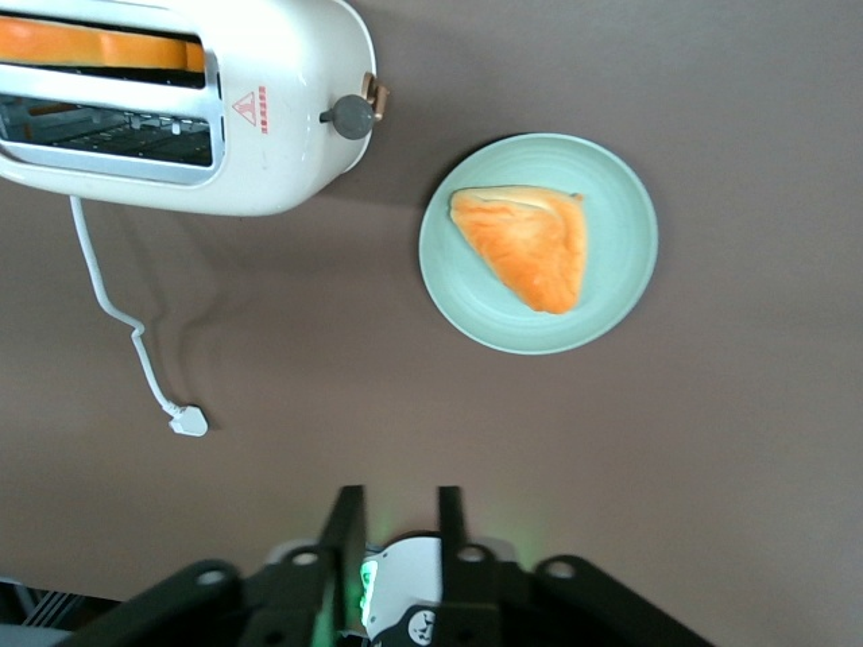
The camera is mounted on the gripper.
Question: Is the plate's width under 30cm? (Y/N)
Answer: Y.

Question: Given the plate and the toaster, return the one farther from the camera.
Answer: Comparing the plate with the toaster, the object at greater depth is the plate.

